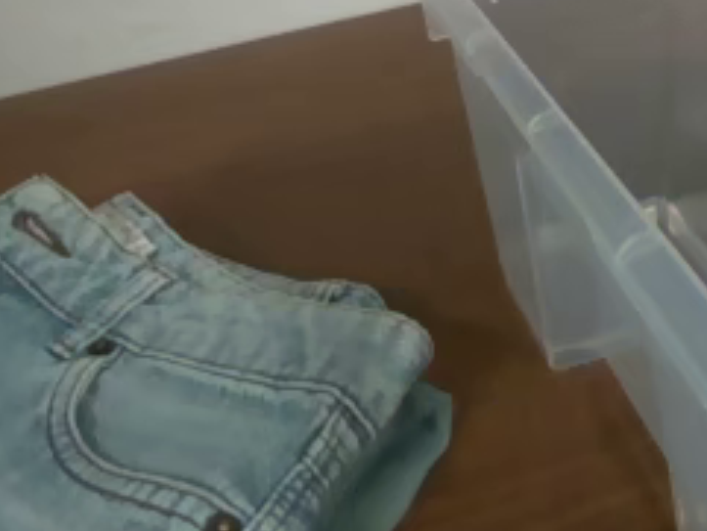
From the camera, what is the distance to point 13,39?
0.602 m

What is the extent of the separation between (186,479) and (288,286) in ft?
0.322

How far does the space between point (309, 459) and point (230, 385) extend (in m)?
0.048

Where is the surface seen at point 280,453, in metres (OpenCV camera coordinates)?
(-0.021, 0.052, 0.273)

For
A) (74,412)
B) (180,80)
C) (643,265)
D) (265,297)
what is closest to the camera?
(643,265)

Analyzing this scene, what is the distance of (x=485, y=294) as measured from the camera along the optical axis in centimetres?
38.3

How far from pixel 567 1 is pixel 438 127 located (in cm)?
15.4

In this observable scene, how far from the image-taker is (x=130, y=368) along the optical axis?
0.330 m

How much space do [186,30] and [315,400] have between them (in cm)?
39.6

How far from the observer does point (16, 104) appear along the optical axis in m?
0.609

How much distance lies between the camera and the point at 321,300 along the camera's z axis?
13.11 inches

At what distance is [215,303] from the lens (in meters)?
0.345

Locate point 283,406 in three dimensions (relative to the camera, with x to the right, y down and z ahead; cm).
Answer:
(-2.1, 4.1, 28.9)

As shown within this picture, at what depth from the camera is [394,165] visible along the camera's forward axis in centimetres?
47.0

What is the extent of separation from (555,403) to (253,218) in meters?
0.185

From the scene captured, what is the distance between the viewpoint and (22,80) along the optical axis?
61.9 centimetres

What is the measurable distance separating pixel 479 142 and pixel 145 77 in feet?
1.092

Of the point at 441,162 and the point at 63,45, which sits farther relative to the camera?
the point at 63,45

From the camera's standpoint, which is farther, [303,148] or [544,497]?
[303,148]

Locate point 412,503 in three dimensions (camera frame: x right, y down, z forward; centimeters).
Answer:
(1.9, 7.5, 31.0)

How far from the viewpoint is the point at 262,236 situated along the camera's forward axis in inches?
17.49

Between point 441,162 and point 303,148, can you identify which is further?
point 303,148

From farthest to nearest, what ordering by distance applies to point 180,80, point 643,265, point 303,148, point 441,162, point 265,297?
1. point 180,80
2. point 303,148
3. point 441,162
4. point 265,297
5. point 643,265
